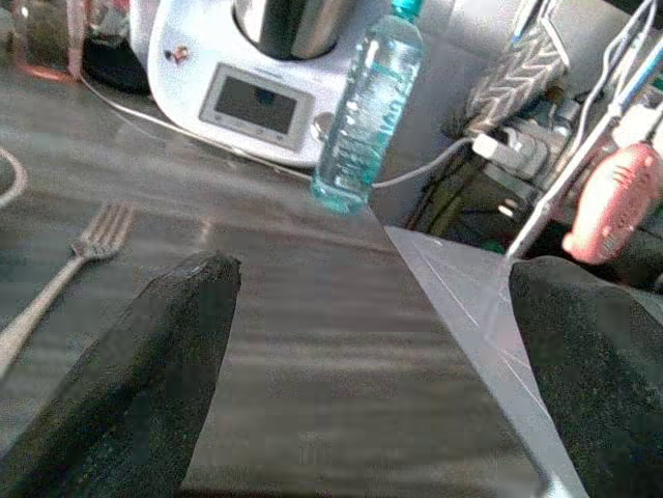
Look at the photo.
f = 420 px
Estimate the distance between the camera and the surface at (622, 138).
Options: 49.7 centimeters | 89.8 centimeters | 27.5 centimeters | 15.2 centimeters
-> 49.7 centimeters
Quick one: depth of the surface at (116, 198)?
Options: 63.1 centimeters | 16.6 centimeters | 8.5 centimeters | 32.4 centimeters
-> 32.4 centimeters
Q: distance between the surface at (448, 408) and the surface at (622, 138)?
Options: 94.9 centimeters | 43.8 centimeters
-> 43.8 centimeters
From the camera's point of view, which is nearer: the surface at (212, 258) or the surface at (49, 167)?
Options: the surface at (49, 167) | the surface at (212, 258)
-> the surface at (212, 258)
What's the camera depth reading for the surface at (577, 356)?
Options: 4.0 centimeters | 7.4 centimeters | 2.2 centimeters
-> 7.4 centimeters
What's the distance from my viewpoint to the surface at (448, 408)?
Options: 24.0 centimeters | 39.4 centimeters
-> 24.0 centimeters
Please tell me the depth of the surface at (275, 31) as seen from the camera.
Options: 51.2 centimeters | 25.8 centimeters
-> 51.2 centimeters
